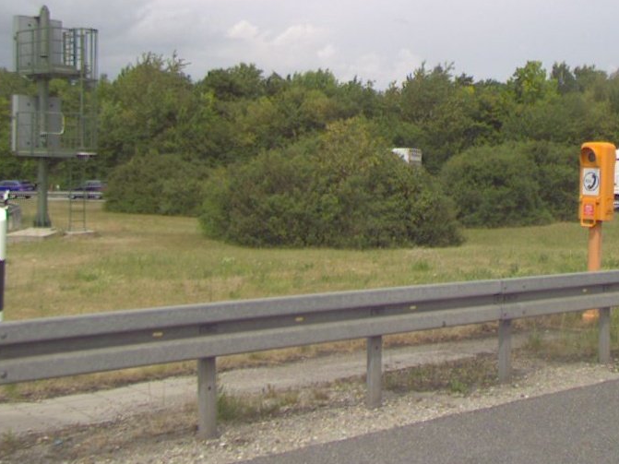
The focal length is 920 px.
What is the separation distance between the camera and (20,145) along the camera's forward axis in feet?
88.7

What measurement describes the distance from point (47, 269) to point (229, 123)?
60.1m

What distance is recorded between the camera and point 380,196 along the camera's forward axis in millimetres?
25067

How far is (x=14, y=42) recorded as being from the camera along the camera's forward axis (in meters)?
27.1

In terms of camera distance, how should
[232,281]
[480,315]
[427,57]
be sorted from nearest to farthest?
[480,315], [232,281], [427,57]

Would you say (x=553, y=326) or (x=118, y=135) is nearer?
(x=553, y=326)

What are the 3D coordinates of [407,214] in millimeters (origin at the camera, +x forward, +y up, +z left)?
(24940, 470, -2706)

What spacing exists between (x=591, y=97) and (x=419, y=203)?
45211 millimetres

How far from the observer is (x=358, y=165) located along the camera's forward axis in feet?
83.2

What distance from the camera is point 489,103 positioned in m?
65.8

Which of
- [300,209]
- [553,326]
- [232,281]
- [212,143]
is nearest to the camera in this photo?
[553,326]

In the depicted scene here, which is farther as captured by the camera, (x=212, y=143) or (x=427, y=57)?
(x=212, y=143)

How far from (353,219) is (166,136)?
54.2 meters

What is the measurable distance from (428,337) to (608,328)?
1.74m

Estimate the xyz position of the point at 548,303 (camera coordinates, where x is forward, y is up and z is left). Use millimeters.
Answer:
(7227, -543, -1905)

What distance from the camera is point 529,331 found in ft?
30.3

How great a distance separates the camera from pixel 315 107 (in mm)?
70882

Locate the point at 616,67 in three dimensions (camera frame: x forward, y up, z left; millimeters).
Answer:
(67011, 11868, -23040)

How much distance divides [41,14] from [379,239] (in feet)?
39.3

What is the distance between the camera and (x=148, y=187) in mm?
51349

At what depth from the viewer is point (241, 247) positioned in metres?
22.2

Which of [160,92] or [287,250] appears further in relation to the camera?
[160,92]

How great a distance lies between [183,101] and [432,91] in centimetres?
2309
